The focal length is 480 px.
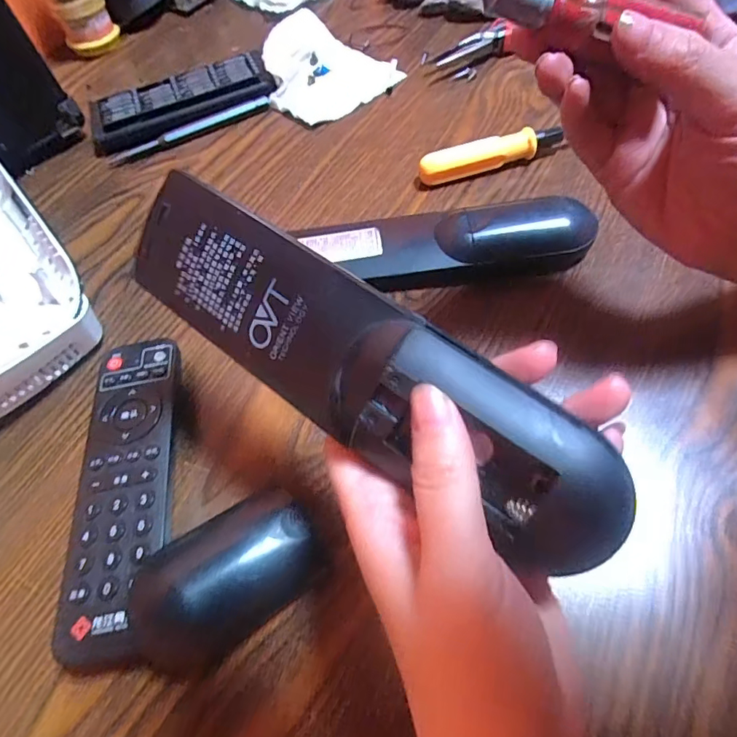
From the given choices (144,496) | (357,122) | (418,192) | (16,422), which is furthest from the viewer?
(357,122)

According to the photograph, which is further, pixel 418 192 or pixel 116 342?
pixel 418 192

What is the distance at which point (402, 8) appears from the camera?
464 mm

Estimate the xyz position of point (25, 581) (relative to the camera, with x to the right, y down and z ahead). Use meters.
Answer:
(-0.164, 0.102, 0.227)

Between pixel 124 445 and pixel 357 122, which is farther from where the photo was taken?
pixel 357 122

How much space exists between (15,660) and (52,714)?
31 millimetres

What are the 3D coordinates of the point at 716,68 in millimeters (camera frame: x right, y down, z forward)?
(117, -100, 159)

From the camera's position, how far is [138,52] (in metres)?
0.472

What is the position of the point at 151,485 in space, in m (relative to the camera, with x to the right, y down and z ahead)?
(-0.103, 0.055, 0.225)

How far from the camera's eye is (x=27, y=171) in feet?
1.261

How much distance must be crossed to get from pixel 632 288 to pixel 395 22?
36.4 centimetres

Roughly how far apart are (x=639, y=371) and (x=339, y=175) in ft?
0.805

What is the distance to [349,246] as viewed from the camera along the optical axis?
30.1 centimetres

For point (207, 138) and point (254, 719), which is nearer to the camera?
point (254, 719)

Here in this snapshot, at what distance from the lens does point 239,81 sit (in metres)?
0.404

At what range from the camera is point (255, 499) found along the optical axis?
222 millimetres

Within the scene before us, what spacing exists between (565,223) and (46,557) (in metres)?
0.339

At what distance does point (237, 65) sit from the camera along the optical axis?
0.417m

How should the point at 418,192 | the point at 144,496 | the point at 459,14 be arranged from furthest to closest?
the point at 459,14, the point at 418,192, the point at 144,496

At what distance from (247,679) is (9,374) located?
7.77 inches

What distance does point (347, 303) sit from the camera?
15.4 centimetres

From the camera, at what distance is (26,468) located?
0.258 m

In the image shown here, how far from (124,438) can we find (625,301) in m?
0.289
